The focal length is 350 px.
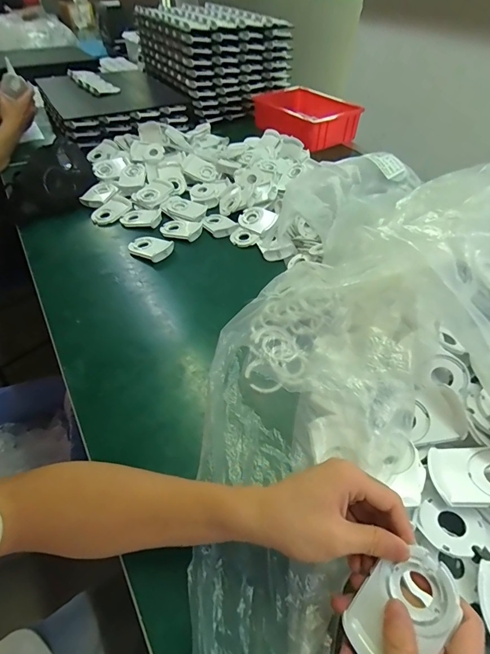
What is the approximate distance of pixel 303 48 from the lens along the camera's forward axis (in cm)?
132.9

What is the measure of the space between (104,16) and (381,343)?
2554mm

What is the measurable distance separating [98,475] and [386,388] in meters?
0.293

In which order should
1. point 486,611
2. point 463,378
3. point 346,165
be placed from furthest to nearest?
point 346,165, point 463,378, point 486,611

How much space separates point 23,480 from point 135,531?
0.372ft

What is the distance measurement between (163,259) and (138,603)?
1.637 ft

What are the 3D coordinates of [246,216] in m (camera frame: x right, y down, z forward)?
(0.003, -0.224, 0.707)

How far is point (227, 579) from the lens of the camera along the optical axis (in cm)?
30.8

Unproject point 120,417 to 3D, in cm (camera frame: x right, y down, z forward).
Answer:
(-14.7, 10.7, 41.1)

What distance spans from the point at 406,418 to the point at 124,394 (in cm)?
32.7

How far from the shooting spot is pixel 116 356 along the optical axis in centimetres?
47.4

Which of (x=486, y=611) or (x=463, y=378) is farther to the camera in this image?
(x=463, y=378)

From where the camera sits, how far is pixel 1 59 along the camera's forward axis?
1261 millimetres

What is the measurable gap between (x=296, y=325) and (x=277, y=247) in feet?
0.633

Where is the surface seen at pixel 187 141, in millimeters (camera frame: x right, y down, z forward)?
(-158, -507, 950)

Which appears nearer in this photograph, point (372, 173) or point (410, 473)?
point (410, 473)

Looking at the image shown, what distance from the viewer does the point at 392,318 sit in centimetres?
41.8

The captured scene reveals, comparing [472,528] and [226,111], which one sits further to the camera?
[226,111]

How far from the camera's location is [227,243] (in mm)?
678

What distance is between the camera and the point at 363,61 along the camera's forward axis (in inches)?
54.27

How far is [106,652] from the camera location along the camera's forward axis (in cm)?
41.8

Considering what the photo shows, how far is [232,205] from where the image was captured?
0.739 m

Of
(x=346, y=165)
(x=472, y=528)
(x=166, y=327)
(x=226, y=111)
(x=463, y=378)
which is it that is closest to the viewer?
(x=472, y=528)
